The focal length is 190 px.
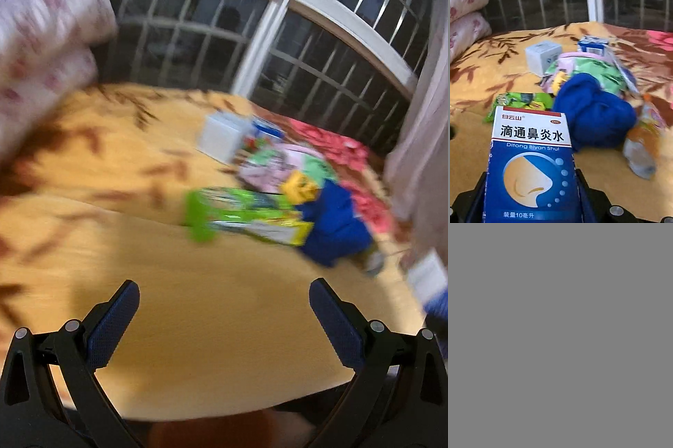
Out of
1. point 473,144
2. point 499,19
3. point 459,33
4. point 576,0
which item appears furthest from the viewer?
point 499,19

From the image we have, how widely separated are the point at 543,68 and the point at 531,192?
33.6 cm

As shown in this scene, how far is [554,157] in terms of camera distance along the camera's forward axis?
0.107 m

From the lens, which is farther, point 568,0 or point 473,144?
point 568,0

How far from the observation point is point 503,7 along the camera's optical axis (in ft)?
2.665

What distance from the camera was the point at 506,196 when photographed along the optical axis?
8.2 centimetres

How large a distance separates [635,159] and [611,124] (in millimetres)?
52

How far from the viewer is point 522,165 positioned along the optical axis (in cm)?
9.7

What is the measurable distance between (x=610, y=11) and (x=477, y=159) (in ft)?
2.456

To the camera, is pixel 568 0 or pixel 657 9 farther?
pixel 568 0

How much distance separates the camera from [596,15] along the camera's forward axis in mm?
620

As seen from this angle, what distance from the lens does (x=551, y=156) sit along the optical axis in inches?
4.21

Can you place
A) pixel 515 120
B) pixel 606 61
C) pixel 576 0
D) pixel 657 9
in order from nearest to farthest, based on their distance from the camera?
1. pixel 515 120
2. pixel 606 61
3. pixel 657 9
4. pixel 576 0

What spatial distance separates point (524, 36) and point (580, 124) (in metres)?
0.532

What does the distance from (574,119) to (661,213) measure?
0.512ft

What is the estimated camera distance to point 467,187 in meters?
0.212

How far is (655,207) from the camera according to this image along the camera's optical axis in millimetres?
179

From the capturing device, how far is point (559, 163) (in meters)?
0.105

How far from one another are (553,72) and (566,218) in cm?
28.2

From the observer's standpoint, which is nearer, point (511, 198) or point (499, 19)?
point (511, 198)

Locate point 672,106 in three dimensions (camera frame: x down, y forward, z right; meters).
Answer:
(-0.014, 0.332, 0.223)

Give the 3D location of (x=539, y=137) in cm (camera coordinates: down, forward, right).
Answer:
(1.6, 11.4, -1.4)

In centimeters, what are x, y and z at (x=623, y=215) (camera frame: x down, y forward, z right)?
(4.5, 7.1, 2.9)
